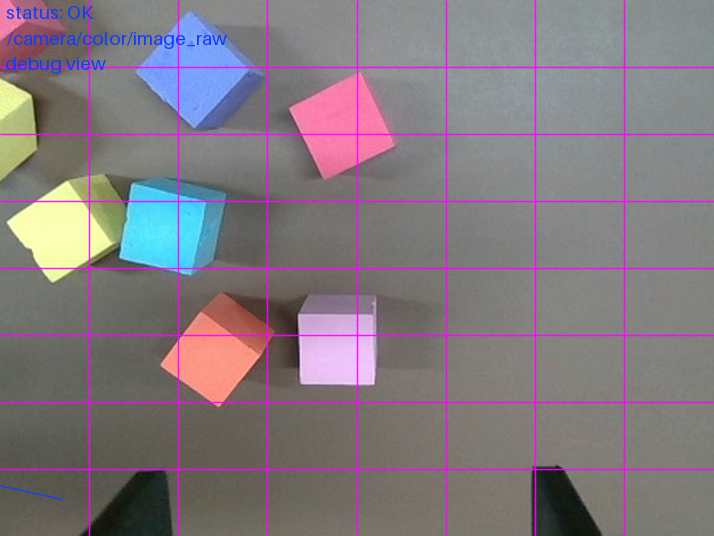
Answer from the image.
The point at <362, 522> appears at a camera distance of 0.60 meters.
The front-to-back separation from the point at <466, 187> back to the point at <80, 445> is 0.09 meters.
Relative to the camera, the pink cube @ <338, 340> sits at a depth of 0.49 meters.
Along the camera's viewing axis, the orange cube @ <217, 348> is 0.50 meters out.
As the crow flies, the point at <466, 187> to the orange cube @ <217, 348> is 0.24 meters.
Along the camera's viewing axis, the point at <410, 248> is 0.53 meters out.
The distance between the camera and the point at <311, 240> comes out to 0.53 meters.
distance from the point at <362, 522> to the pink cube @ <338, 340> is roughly 0.22 meters
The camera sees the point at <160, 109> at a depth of 0.52 meters.
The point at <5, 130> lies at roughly 0.48 meters from the camera.
